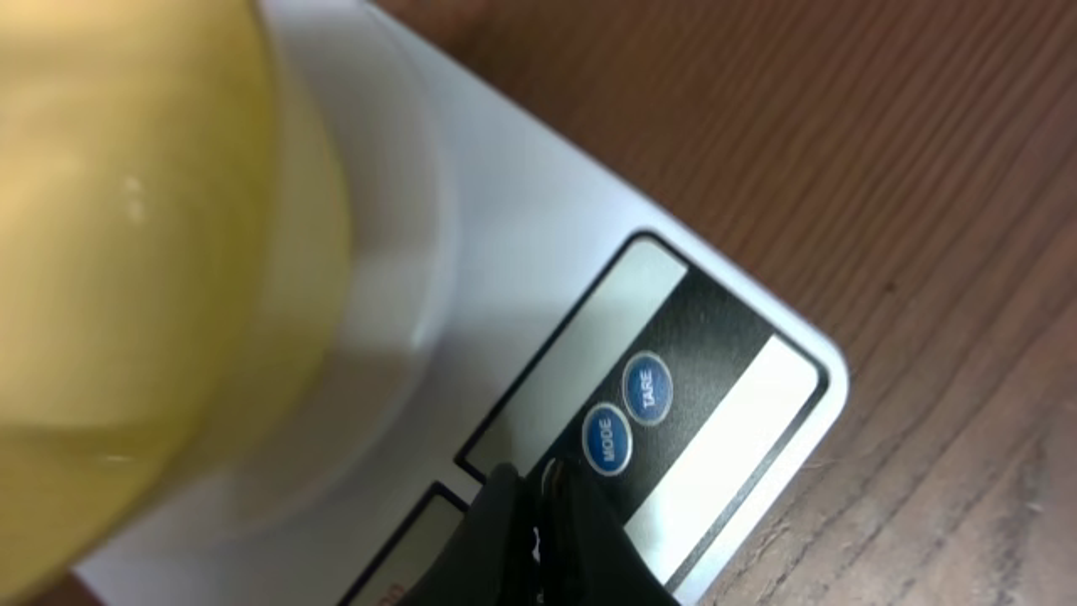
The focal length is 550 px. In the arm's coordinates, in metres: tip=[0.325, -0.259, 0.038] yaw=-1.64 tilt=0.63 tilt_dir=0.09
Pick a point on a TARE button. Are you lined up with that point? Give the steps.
TARE button: at (608, 431)
Spot straight below the gripper: (551, 475)
Gap right in the picture ~ 0.012 m
Gap up in the picture ~ 0.009 m
Picture right, in the arm's axes = (cos(yaw), sin(yaw)) = (cos(-1.64), sin(-1.64)) = (-0.069, -0.998)
Picture up, in the arm's axes = (-sin(yaw), cos(yaw)) = (0.998, -0.069)
Move = gap right * picture right + gap up * picture up = 0.012 * (-0.069, -0.998) + 0.009 * (0.998, -0.069) = (0.008, -0.013) m
New position = tip + move = (0.325, -0.259) + (0.008, -0.013) = (0.333, -0.272) m
Length of the move = sqrt(0.008**2 + (-0.013)**2) = 0.015 m
Lined up (within 0.02 m)? 0.015 < 0.02, so yes
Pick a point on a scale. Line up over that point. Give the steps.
Scale: at (559, 334)
Spot straight below the gripper: (551, 475)
Gap right in the picture ~ 0.002 m
Gap up in the picture ~ 0.030 m
Picture right, in the arm's axes = (cos(yaw), sin(yaw)) = (cos(-1.64), sin(-1.64)) = (-0.069, -0.998)
Picture up, in the arm's axes = (-sin(yaw), cos(yaw)) = (0.998, -0.069)
Move = gap right * picture right + gap up * picture up = 0.002 * (-0.069, -0.998) + 0.030 * (0.998, -0.069) = (0.030, -0.004) m
New position = tip + move = (0.325, -0.259) + (0.030, -0.004) = (0.355, -0.263) m
Length of the move = sqrt(0.030**2 + (-0.004)**2) = 0.030 m
Already lined up (within 0.02 m)? 0.030 >= 0.02, so no
